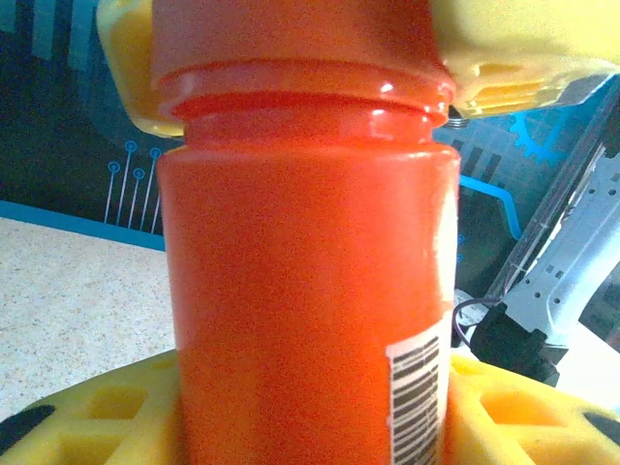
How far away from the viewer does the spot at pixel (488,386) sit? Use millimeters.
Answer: 71 millimeters.
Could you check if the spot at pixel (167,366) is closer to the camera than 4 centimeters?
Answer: No.
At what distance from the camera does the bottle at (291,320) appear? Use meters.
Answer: 0.052 meters.
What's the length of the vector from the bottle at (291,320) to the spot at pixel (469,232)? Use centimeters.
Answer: 75.1 centimeters.
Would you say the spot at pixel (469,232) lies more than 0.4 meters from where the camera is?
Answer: Yes.
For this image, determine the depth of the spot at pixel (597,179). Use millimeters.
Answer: 370 millimeters.
